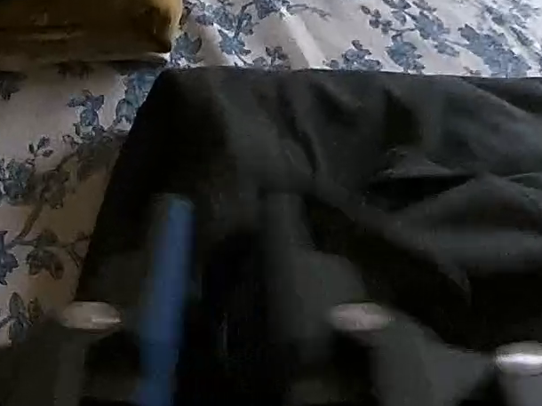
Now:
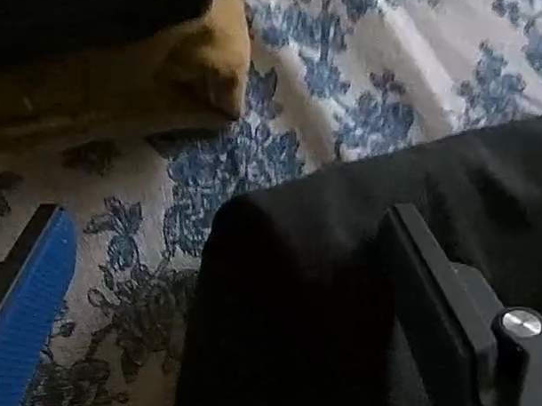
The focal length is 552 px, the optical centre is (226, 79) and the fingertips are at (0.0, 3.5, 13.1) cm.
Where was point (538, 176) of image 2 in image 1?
[361, 96]
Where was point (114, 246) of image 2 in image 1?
[83, 114]
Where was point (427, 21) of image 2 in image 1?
[315, 24]
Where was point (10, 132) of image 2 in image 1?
[26, 39]
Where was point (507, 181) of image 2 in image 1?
[337, 95]
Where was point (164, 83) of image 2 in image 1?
[125, 17]
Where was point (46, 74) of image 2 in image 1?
[55, 1]
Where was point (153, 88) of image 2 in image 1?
[117, 19]
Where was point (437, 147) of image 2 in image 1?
[289, 71]
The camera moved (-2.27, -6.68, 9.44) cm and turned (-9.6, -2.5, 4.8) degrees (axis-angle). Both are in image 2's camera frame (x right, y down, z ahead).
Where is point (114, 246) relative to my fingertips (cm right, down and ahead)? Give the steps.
Same point in image 1: (83, 114)
Lens distortion: small
With the camera's turn undone = (83, 114) rotated by (9.6, 2.5, -4.8) degrees = (108, 32)
Disparity in y = 32 - 246 = -214 px
Pixels from centre = 32 - 79 = -47 px
Depth = (focal length × move down - pixels from centre × move ahead) / disparity = (552 × (-6.68) - (-47) × 9.44) / (-214) = (-3687.36 - (-443.68)) / (-214) = -3243.68 / (-214) = 15.2 cm
Right of the camera ≈ -3.3 cm
Down from the camera ≈ 4.8 cm
Offset = (right, down, depth) - fingertips = (-3.3, 4.8, 15.2) - (0.0, 3.5, 13.1) = (-3.3, 1.3, 2.1) cm
Between the fingers? no
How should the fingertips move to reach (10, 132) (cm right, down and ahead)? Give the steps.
Same point in image 1: (26, 39)
Lens distortion: large, but it mostly cancels out here
With the camera's turn undone = (26, 39) rotated by (9.6, 2.5, -4.8) degrees = (42, -38)
Disparity in y = -38 - 132 = -170 px
Pixels from centre = -38 - 79 = -117 px
Depth = (focal length × move down - pixels from centre × move ahead) / disparity = (552 × (-6.68) - (-117) × 9.44) / (-170) = (-3687.36 - (-1104.48)) / (-170) = -2582.88 / (-170) = 15.2 cm
Right of the camera ≈ -6.3 cm
Down from the camera ≈ 1.5 cm
Offset = (right, down, depth) - fingertips = (-6.3, 1.5, 15.2) - (0.0, 3.5, 13.1) = (-6.3, -2.0, 2.1) cm
Between the fingers? no
